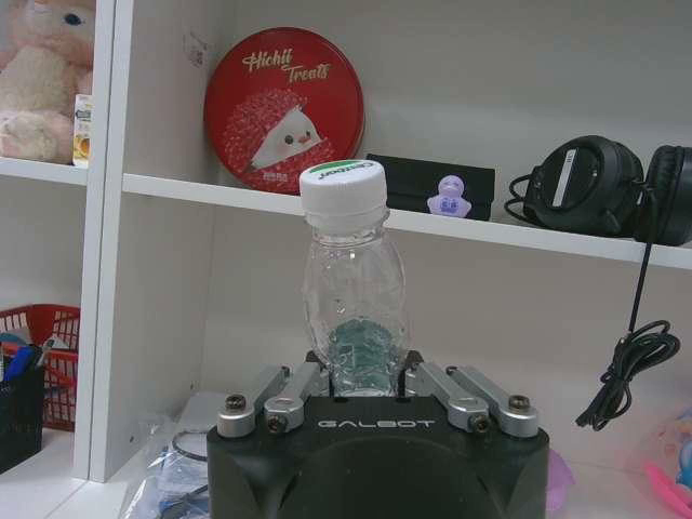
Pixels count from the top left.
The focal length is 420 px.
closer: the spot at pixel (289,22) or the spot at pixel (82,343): spot at pixel (82,343)
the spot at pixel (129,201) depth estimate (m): 0.444
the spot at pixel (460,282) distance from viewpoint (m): 0.641
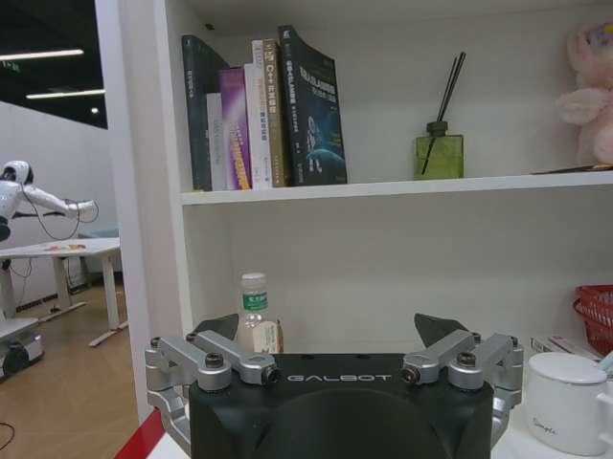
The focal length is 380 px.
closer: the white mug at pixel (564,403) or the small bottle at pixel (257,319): white mug
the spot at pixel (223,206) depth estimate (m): 0.809
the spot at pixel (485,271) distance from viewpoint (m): 0.800
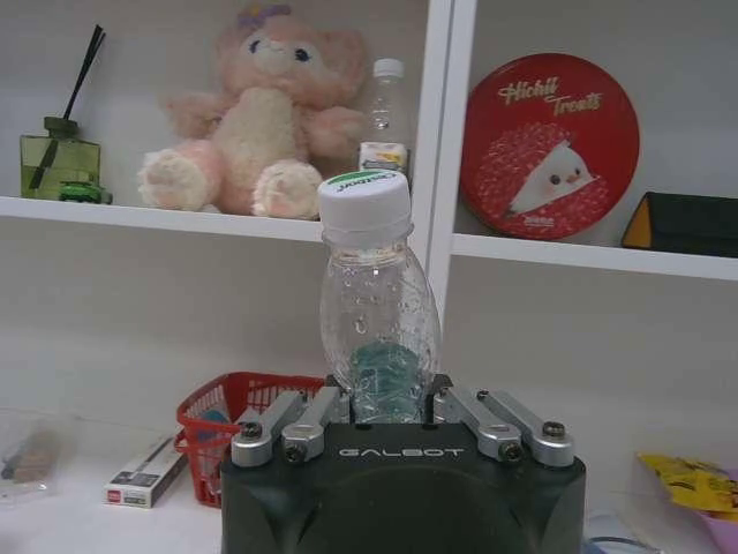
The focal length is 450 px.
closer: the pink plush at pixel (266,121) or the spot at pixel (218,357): pink plush at pixel (266,121)
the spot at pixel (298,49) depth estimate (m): 0.531
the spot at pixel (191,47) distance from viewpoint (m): 0.636
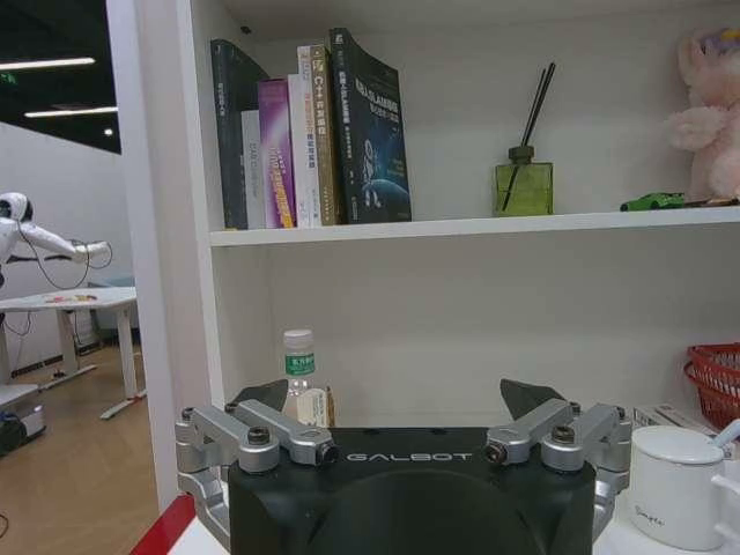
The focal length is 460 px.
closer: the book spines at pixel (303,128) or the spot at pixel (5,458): book spines at pixel (303,128)
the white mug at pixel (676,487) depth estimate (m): 0.456
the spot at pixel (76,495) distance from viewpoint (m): 2.034
